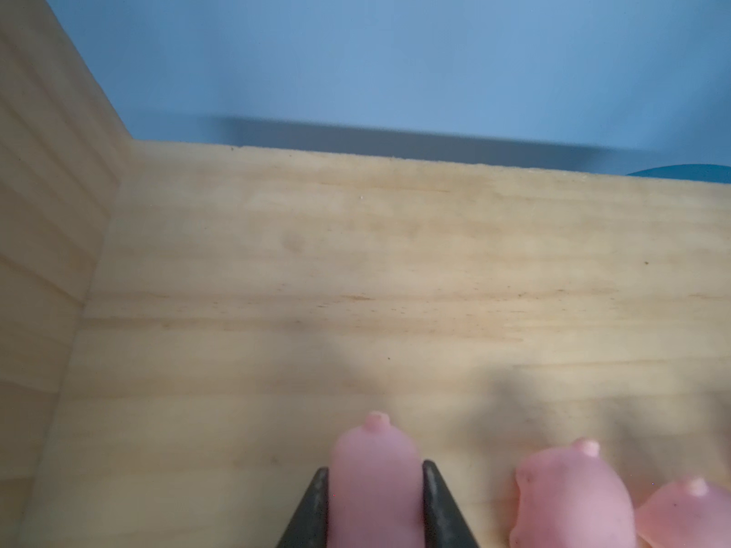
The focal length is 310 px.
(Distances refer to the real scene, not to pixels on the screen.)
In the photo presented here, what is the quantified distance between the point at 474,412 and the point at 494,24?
23.1cm

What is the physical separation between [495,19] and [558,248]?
0.16 m

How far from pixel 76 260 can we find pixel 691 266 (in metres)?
0.28

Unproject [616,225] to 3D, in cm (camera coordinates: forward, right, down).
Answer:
(16.4, 13.5, -2.3)

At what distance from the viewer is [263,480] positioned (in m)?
0.10

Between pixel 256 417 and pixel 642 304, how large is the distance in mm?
179

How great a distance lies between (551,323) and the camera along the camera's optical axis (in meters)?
0.13

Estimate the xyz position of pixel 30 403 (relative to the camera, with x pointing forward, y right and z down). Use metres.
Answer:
(0.088, -0.098, 0.035)

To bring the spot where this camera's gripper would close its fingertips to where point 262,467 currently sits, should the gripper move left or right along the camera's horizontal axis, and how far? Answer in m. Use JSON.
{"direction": "left", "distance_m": 0.035}

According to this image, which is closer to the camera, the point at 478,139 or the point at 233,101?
the point at 233,101

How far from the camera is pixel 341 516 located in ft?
0.23

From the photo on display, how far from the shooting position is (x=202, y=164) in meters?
0.15

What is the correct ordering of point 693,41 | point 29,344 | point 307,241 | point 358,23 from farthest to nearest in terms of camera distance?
point 693,41
point 358,23
point 307,241
point 29,344

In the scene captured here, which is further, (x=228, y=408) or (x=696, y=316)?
(x=696, y=316)

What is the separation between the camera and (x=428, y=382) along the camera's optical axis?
0.12m

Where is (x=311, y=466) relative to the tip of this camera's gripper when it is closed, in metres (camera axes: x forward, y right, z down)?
(0.009, -0.019, 0.001)

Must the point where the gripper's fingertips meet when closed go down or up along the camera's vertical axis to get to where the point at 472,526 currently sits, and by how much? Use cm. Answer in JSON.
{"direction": "down", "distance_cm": 2.0}

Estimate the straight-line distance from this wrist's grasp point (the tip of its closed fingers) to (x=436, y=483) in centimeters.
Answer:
2.2

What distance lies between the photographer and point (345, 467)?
3.01 inches

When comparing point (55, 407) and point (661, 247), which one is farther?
point (661, 247)

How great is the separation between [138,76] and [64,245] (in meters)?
0.18

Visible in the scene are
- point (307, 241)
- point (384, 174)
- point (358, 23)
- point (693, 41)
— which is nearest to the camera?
point (307, 241)

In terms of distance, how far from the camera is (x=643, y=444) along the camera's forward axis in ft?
0.37

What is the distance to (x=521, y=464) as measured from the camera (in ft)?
0.33

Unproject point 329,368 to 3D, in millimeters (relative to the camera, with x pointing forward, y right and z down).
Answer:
(113, -13, 34)

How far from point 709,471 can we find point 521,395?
0.08 m

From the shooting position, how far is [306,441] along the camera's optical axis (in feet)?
0.33
